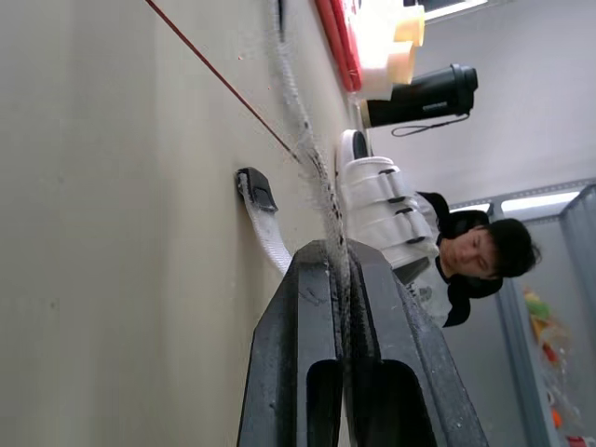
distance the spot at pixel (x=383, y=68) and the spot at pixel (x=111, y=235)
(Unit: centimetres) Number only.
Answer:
53
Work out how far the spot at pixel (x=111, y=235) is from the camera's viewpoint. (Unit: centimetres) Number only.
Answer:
8
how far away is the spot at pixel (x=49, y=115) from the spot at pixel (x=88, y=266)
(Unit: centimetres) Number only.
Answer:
3
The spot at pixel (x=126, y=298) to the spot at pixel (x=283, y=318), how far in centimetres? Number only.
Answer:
4
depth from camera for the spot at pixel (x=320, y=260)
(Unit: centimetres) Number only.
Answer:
8
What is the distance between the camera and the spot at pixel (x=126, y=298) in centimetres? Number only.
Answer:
8
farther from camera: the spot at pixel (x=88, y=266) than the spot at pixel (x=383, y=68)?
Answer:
No
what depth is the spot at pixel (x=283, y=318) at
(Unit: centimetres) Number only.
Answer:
7
